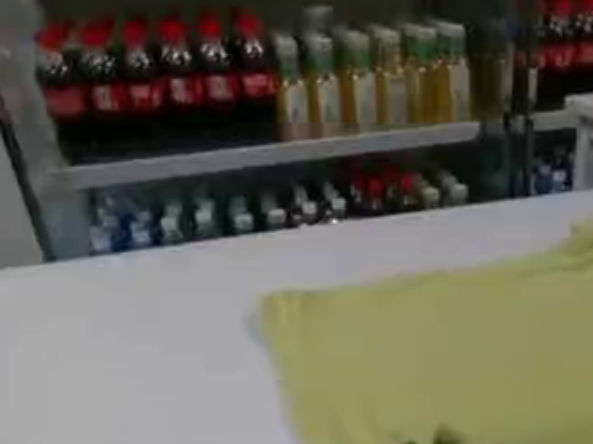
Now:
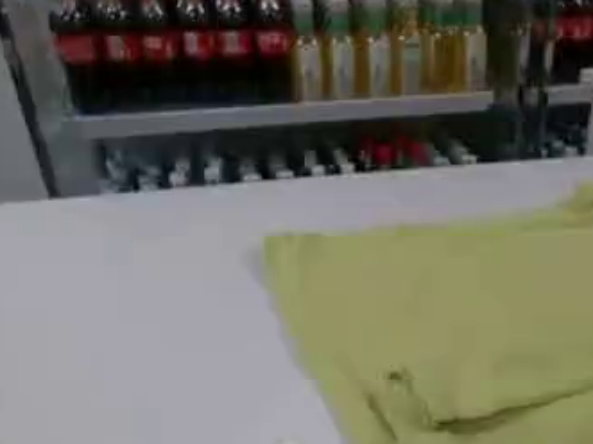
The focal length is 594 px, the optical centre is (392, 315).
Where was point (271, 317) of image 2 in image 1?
[273, 385]
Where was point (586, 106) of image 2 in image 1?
[572, 132]
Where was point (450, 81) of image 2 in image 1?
[436, 113]
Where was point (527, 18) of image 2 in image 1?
[509, 49]
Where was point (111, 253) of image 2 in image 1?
[107, 320]
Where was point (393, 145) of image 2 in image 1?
[383, 179]
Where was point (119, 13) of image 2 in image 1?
[105, 64]
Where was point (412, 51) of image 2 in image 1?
[398, 85]
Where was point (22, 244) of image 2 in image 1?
[16, 315]
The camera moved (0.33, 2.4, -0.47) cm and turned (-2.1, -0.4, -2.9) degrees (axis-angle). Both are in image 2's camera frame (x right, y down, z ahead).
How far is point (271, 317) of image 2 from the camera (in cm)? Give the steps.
Same point in image 1: (273, 385)
Lens distortion: small
With the camera's turn undone = (273, 385) rotated by (2.1, 0.4, 2.9) degrees = (275, 357)
Disparity in y = 357 - 317 = 40 px
Pixels from centre = 357 - 315 = 42 px
Depth = (focal length · move down - pixels from centre · move ahead) / disparity = (594 · 2.4 - 42 · (-0.47)) / 40 = (1425.6 - (-19.74)) / 40 = 1445.34 / 40 = 36.1 cm
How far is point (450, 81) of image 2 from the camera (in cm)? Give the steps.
Same point in image 1: (436, 113)
Lens distortion: small
With the camera's turn undone = (436, 113) rotated by (2.1, 0.4, 2.9) degrees = (452, 91)
Disparity in y = 91 - 81 = 10 px
Pixels from centre = 91 - 315 = -224 px
Depth = (focal length · move down - pixels from centre · move ahead) / disparity = (594 · 2.4 - (-224) · (-0.47)) / 10 = (1425.6 - 105.28) / 10 = 1320.32 / 10 = 132.0 cm
